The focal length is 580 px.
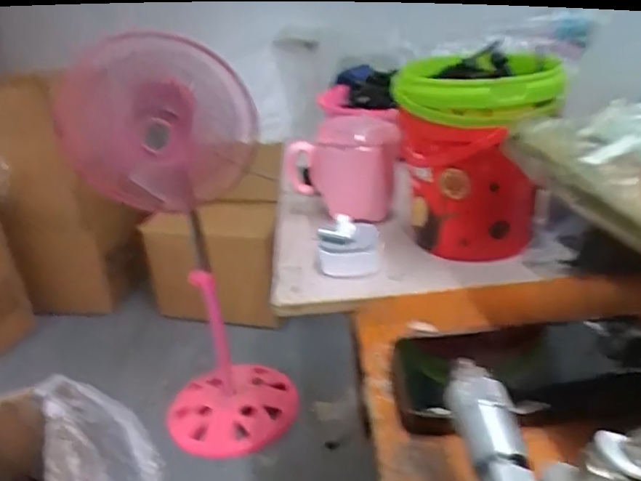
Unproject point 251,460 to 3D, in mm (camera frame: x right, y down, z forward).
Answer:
(-152, 481, 1267)

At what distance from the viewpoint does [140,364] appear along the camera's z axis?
1876mm

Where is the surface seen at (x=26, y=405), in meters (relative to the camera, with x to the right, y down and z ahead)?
(-0.418, 0.235, 0.823)

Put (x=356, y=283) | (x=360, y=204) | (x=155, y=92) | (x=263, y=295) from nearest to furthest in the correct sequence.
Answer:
(x=356, y=283)
(x=360, y=204)
(x=155, y=92)
(x=263, y=295)

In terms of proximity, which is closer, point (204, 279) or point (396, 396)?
point (396, 396)

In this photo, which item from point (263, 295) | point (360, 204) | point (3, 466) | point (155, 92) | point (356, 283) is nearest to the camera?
point (356, 283)

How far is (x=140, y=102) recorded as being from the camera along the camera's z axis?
100.4cm

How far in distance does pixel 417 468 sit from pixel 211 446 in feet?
3.598

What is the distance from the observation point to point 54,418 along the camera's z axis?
759 mm

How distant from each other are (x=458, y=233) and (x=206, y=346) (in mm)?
1313

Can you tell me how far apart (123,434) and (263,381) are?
0.659 metres

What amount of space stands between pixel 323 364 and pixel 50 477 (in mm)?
961

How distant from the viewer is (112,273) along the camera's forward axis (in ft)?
6.224

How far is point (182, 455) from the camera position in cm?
129.1

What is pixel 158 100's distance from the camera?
3.350 ft

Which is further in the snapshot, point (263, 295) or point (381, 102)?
point (263, 295)

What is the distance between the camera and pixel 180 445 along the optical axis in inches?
51.44

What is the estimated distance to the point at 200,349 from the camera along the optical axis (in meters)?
1.676

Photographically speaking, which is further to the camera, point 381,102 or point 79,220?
point 79,220

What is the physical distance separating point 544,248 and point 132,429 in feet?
2.132

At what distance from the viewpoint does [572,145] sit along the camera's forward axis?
0.305m

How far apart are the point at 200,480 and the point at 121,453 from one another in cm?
49.2

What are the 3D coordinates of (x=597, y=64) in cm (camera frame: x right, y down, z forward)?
(20.4, -13.0, 42.7)
